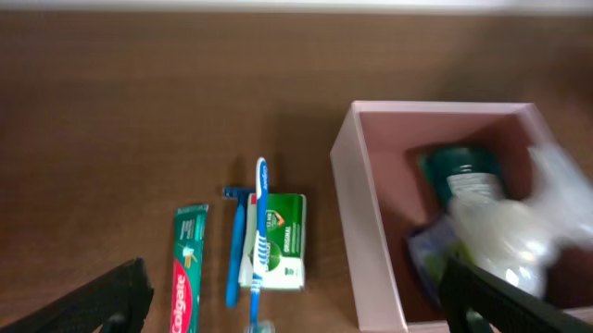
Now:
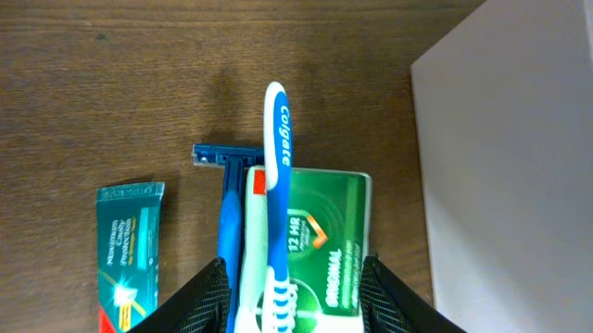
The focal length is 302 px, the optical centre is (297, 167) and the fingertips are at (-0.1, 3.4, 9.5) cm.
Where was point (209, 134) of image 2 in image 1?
[230, 184]
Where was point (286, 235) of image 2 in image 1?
[265, 220]
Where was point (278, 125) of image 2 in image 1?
[262, 173]
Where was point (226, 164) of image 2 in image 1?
[238, 195]
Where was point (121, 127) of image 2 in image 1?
[188, 182]
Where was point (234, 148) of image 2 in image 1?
[242, 188]
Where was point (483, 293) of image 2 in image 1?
[358, 238]
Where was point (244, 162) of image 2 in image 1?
[247, 194]
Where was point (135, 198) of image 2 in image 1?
[194, 211]
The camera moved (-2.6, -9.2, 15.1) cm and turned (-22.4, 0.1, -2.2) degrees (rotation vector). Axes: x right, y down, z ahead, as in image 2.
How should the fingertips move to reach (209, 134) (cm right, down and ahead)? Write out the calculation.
In image 1: (230, 184)
Lens distortion: small
With the camera's turn undone = (230, 184) rotated by (22.4, -0.1, 2.2) degrees = (227, 59)
Shift in y = 59 − 134 = -75 px
Pixels from centre = 59 − 167 = -108 px
Depth = (focal length × move down − pixels from centre × move ahead) / shift = (302 × (-9.2) − (-108) × 15.1) / (-75) = (-2778.4 − (-1630.8)) / (-75) = -1147.6 / (-75) = 15.3 cm
Right of the camera = (x − centre x) × depth / focal length = (209 − 297) × 15.3 / 302 = -4.5 cm
Down from the camera = (y − centre y) × depth / focal length = (134 − 167) × 15.3 / 302 = -1.7 cm
Offset = (right, down, depth) − fingertips = (-4.5, -1.7, 15.3) − (-0.1, 3.4, 9.5) = (-4.4, -5.1, 5.8) cm
Between the fingers? no
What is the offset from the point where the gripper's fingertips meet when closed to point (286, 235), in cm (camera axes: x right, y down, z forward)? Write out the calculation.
In image 1: (265, 220)
Lens distortion: small
With the camera's turn undone = (265, 220) rotated by (22.4, -0.1, 2.2) degrees = (264, 99)
Shift in y = 99 − 235 = -136 px
Pixels from centre = 99 − 167 = -68 px
Depth = (focal length × move down − pixels from centre × move ahead) / shift = (302 × (-9.2) − (-68) × 15.1) / (-136) = (-2778.4 − (-1026.8)) / (-136) = -1751.6 / (-136) = 12.9 cm
Right of the camera = (x − centre x) × depth / focal length = (286 − 297) × 12.9 / 302 = -0.5 cm
Down from the camera = (y − centre y) × depth / focal length = (235 − 167) × 12.9 / 302 = 2.9 cm
Offset = (right, down, depth) − fingertips = (-0.5, 2.9, 12.9) − (-0.1, 3.4, 9.5) = (-0.4, -0.5, 3.4) cm
Between the fingers? no
